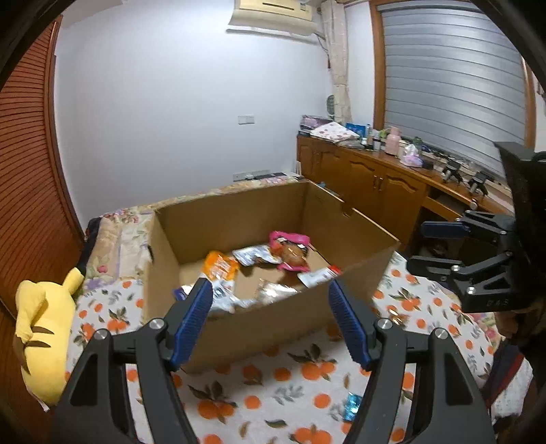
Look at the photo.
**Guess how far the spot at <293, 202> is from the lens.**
42.3 centimeters.

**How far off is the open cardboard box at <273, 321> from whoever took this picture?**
19.1 centimeters.

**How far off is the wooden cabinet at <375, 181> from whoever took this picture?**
140.2 centimeters.

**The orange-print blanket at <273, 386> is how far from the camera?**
19.7 centimeters.

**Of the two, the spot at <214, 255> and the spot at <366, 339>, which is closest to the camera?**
The spot at <366, 339>.

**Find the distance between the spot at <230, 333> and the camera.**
17.4 centimeters.

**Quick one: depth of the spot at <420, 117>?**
121.8 centimeters.

